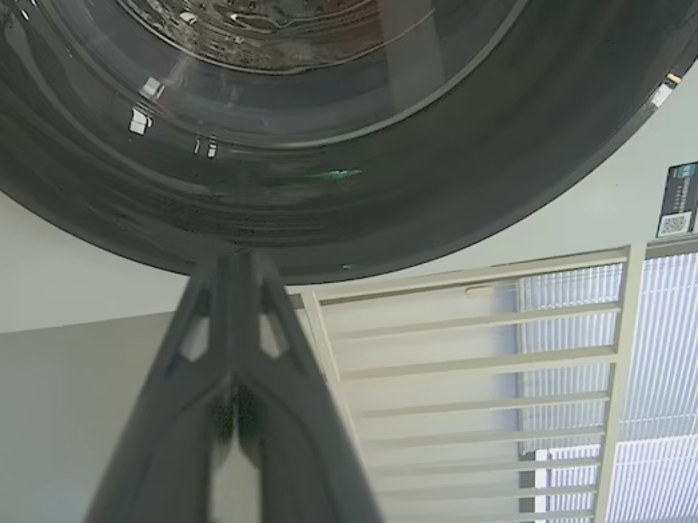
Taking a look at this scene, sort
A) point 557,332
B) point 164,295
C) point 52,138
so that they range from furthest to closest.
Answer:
point 557,332, point 164,295, point 52,138

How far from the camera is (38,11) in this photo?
34.7 cm

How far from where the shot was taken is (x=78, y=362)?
0.917 meters

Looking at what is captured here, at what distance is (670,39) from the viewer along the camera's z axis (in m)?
0.351

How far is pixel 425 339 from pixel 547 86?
52.25 inches

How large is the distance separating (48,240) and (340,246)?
227 millimetres

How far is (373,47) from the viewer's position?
0.404 m

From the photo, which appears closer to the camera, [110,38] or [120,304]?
[110,38]

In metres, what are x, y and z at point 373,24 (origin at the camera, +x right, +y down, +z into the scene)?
(0.016, -0.147, 0.396)

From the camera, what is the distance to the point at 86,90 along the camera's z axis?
373mm

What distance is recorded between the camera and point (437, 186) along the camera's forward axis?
41.7 centimetres

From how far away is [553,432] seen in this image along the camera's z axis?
6.217ft

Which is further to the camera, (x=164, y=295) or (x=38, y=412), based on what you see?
(x=38, y=412)

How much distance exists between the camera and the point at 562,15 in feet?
1.169

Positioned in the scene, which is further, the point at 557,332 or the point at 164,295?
the point at 557,332

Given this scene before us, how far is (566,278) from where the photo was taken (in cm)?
153.7

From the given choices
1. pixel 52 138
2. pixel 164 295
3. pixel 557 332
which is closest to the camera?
pixel 52 138

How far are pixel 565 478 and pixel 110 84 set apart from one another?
1921mm

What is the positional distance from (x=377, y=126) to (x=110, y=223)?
0.602 ft

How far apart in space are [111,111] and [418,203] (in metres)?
0.203

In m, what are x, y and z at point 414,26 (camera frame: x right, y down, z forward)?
(0.040, -0.142, 0.388)

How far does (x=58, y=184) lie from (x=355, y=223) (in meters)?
0.192

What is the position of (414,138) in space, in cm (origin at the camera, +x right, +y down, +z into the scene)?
(4.0, -7.6, 40.6)
